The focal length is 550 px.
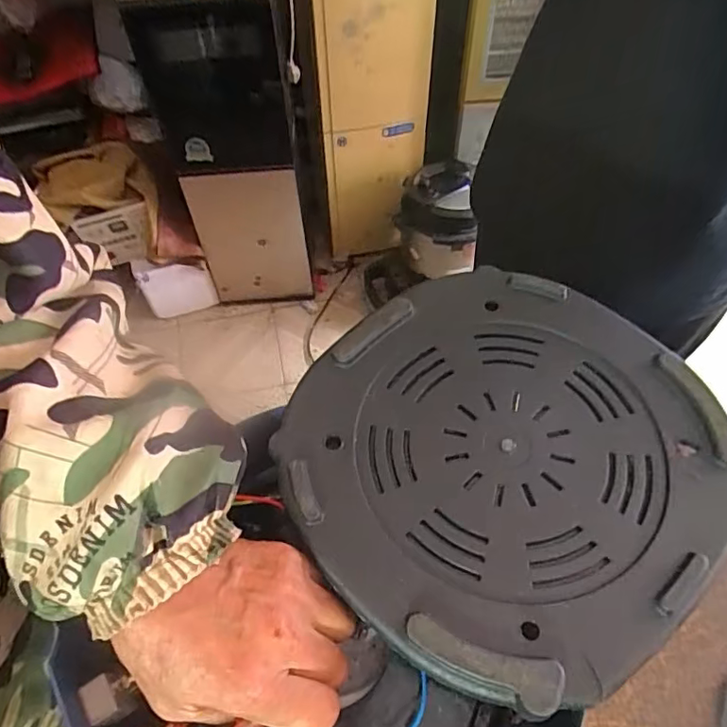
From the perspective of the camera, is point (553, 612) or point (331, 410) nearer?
point (553, 612)

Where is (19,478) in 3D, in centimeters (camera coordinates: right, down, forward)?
(-16.4, 5.6, 25.4)

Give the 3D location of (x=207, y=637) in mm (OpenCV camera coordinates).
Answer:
(-74, 131, 245)

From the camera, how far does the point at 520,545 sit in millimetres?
294

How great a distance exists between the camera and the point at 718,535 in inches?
11.37

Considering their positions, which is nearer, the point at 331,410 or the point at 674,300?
the point at 331,410

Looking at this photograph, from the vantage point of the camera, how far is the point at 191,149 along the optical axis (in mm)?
1288

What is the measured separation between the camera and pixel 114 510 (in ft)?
0.82

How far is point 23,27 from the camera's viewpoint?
137.3 cm

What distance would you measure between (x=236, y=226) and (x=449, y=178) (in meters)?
0.54

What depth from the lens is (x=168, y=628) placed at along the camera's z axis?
0.25m

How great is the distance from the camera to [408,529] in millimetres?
300

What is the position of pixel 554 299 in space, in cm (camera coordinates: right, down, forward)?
(13.1, -4.1, 38.6)

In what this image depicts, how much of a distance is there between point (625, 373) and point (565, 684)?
19.2cm

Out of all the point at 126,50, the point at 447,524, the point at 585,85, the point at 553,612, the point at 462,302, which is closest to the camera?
the point at 553,612

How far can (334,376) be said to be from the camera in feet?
1.17

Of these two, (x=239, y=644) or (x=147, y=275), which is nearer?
(x=239, y=644)

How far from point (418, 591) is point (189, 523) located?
0.12 metres

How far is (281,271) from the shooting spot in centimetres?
156.4

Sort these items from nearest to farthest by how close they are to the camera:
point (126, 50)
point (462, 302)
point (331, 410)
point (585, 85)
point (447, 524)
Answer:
point (447, 524) < point (331, 410) < point (462, 302) < point (585, 85) < point (126, 50)

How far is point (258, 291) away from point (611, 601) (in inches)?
57.54

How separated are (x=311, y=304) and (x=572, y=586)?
1.43 m
